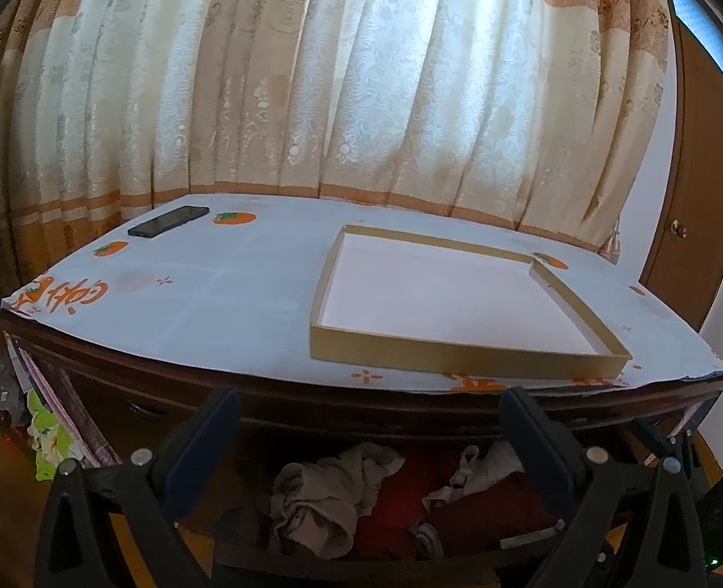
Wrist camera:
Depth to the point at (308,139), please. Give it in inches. 24.3 in.
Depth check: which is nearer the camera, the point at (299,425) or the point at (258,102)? The point at (299,425).
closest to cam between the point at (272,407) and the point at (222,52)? The point at (272,407).
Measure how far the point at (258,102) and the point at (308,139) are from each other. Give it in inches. 5.8 in.
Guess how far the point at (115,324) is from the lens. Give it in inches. 8.3 in.
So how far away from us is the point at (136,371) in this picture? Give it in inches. 7.4 in.
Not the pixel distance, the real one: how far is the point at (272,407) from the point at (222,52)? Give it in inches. 28.1 in.
